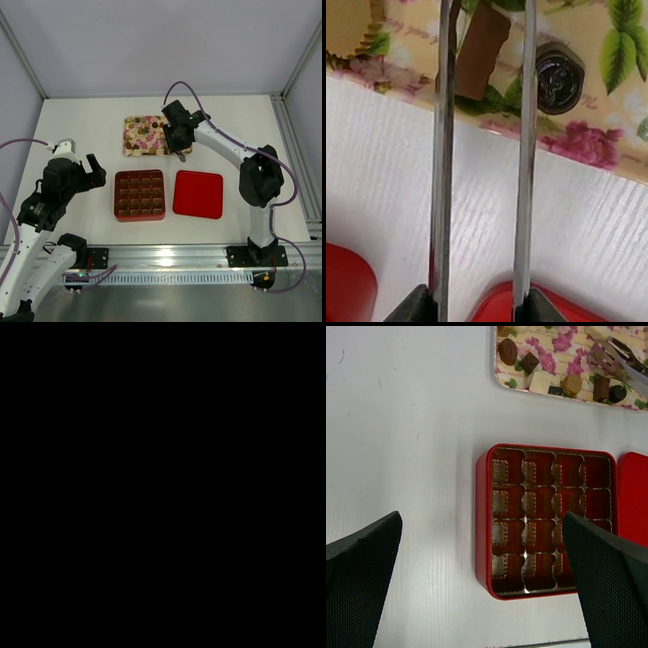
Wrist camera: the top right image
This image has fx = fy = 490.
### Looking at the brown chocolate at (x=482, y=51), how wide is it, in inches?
0.5

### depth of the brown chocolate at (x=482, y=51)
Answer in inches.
7.6

